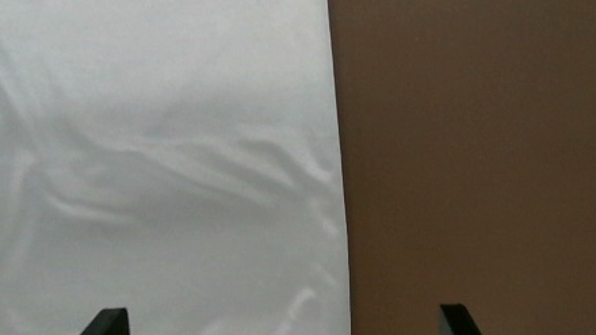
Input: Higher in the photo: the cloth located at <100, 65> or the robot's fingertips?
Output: The cloth located at <100, 65>.
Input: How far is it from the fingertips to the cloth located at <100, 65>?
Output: About 398 millimetres.
